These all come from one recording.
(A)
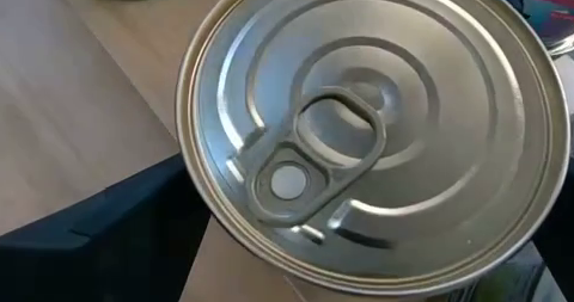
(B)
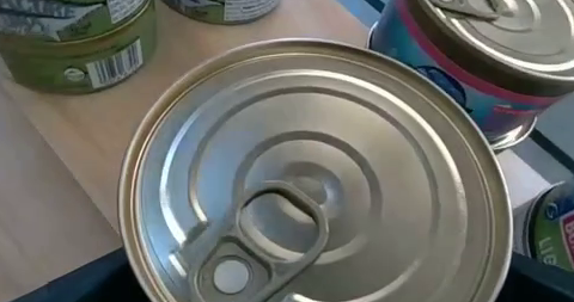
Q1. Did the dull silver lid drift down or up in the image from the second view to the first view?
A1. Up.

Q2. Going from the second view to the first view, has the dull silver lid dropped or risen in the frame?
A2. Risen.

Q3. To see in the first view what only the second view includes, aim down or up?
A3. Up.

